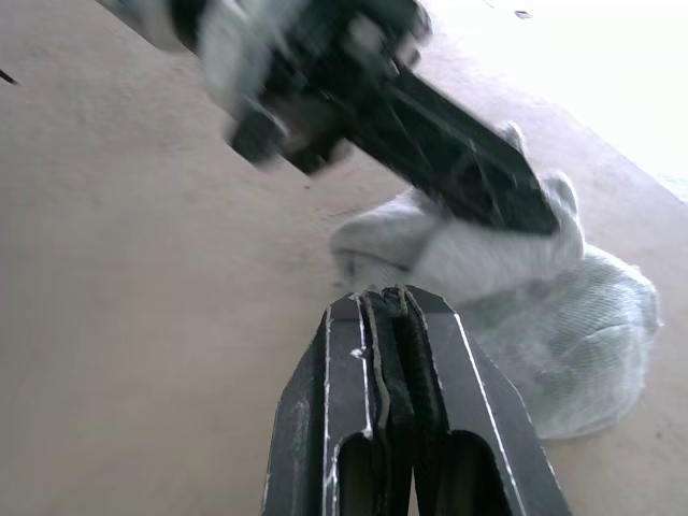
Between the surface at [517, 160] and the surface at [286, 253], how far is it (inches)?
around 4 in

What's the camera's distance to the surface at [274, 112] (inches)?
around 5 in

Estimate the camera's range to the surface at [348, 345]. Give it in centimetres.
around 7 cm

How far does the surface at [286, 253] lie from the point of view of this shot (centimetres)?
around 17 cm

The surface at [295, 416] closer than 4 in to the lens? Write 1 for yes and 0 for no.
1

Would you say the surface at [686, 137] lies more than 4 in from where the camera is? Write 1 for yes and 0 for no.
1

